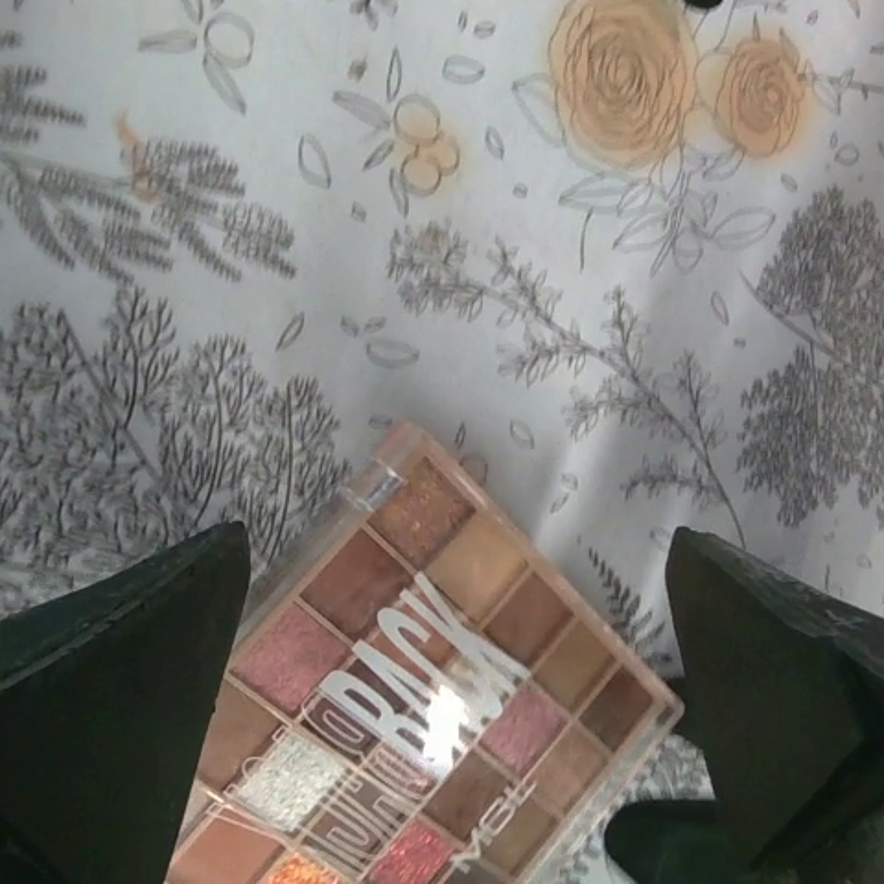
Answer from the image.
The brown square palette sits 173 mm from the camera.
